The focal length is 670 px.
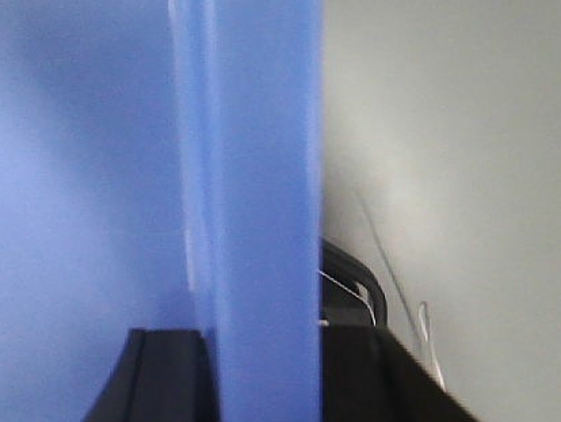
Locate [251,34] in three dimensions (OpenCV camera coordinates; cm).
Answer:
(-0.3, -2.0, 7.4)

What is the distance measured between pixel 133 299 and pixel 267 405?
5.8 centimetres

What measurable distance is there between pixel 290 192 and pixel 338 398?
3.3 cm

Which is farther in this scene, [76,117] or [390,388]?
[76,117]

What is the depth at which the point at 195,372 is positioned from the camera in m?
0.097

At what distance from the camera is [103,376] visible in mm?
158

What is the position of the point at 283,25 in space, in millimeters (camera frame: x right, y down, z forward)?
(0, -21, 73)

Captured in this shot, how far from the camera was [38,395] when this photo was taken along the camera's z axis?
0.146 m

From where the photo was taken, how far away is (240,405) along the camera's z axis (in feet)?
0.295

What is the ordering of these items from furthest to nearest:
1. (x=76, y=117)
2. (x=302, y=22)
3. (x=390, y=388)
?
(x=76, y=117) > (x=390, y=388) > (x=302, y=22)

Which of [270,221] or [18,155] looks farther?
[18,155]

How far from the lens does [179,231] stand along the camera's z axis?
15.1cm

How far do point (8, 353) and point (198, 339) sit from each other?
0.059 m

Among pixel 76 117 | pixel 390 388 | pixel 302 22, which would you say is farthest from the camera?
pixel 76 117

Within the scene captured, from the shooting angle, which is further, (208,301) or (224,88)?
(208,301)

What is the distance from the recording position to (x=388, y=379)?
99 mm

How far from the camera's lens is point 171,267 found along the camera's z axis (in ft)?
0.496

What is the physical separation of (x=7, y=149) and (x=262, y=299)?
69mm

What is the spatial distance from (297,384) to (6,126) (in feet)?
0.252

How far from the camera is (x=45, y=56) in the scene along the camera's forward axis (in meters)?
0.121

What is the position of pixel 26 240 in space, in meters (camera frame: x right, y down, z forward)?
(-0.052, 0.006, 0.133)

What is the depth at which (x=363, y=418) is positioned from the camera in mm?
92
